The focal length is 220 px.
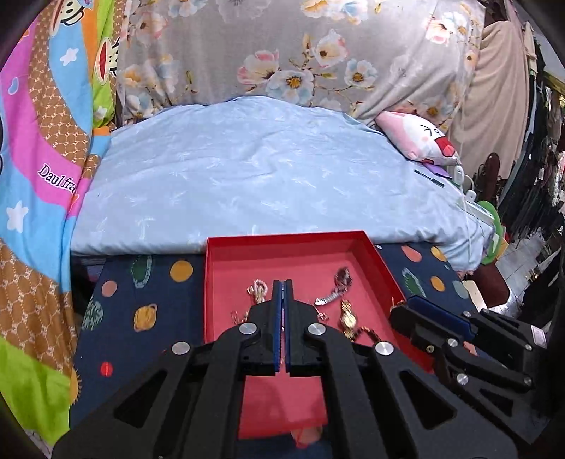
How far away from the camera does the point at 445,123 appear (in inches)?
32.83

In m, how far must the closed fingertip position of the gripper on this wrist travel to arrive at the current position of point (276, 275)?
0.18

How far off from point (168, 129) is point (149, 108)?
1.156 feet

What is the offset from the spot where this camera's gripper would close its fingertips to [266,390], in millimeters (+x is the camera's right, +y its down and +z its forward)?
(-17, 136, 54)

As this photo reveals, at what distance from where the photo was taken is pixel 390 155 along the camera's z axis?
0.76m

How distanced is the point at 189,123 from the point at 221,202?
51.8 cm

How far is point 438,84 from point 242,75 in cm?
95.5

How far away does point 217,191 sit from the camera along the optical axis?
38.0 cm

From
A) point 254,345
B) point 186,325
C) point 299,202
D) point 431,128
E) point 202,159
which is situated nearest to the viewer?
point 254,345

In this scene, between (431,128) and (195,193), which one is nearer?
(195,193)

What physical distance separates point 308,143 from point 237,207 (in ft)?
1.34

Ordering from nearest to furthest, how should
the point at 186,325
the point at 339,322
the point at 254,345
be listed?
the point at 254,345 < the point at 186,325 < the point at 339,322

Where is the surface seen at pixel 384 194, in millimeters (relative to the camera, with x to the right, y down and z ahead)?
(244, -84, 478)

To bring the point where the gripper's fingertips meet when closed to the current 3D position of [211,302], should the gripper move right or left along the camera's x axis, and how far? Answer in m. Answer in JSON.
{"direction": "left", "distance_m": 0.088}

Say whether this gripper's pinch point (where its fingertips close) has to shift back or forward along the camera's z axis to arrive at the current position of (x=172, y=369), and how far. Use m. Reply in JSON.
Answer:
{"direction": "back", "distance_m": 0.078}

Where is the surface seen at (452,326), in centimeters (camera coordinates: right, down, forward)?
(11.1, 6.3, 9.8)

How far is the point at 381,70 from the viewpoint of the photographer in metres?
0.75

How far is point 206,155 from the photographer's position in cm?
48.5

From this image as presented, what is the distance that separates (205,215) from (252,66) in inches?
30.90

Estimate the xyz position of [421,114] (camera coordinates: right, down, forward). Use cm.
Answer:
(75.9, -62.6, 88.7)

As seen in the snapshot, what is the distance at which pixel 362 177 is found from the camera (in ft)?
1.74

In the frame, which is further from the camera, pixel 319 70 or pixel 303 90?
pixel 303 90

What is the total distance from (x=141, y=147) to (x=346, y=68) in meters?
0.90

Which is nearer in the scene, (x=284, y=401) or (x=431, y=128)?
(x=284, y=401)

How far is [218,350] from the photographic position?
0.07 meters

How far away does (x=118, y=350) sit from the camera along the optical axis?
0.585 ft

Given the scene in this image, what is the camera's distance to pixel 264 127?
699mm
